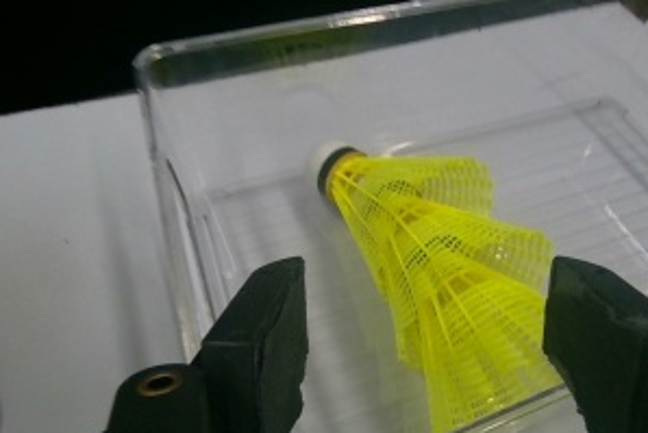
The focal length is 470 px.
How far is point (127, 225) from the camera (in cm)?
21.2
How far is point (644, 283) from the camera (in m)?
0.22
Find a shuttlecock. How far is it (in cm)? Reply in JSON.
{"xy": [459, 266], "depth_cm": 15.1}
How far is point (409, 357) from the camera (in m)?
0.16
